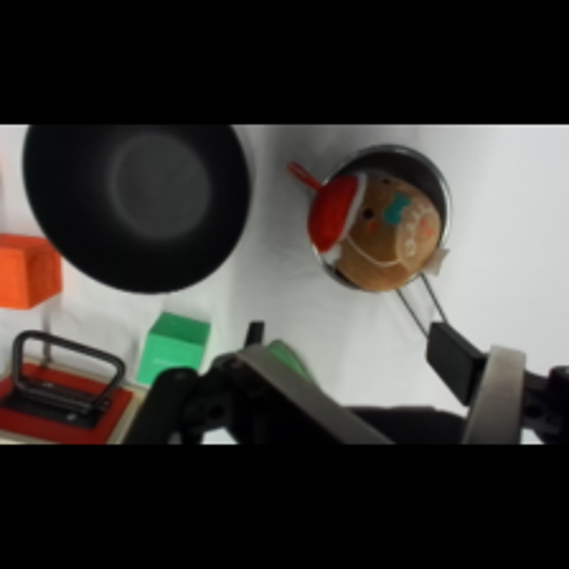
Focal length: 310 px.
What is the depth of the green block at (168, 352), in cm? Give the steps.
Actual size ≈ 5.5 cm
Edge pixels: (145, 346), (202, 361)
Size in the image = √((202 − 145)² + (361 − 346)²) = 59 px
Distance = focal length × actual size ÷ size in the image = 310 × 5.5 ÷ 59 = 28.9 cm
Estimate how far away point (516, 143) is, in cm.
31.2
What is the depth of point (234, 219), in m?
0.270
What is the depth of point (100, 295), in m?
0.325
